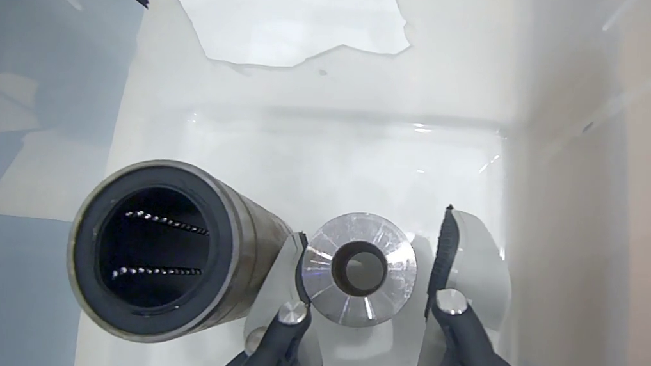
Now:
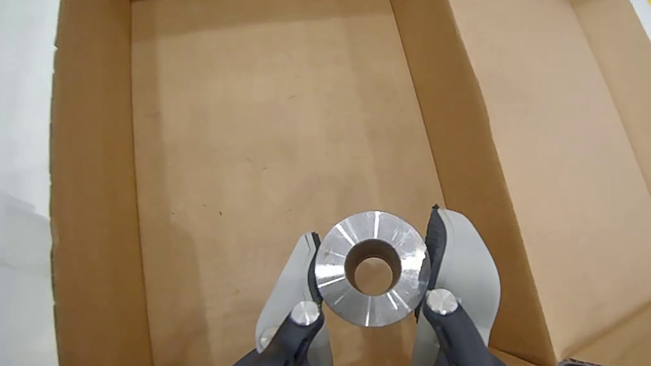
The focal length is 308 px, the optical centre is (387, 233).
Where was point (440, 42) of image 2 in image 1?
out of view
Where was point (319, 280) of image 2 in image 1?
moved
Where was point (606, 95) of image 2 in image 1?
out of view
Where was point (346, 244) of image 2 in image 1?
moved
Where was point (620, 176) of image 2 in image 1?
out of view
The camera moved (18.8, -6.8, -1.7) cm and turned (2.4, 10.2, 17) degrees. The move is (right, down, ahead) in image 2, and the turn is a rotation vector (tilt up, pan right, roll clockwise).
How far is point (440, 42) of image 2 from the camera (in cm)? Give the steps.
In image 1: out of view, so can't triangulate
Depth by eye ≈ 19.1 cm
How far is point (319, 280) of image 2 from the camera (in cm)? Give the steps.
In image 1: it moved, so can't triangulate
Depth by eye ≈ 10.3 cm
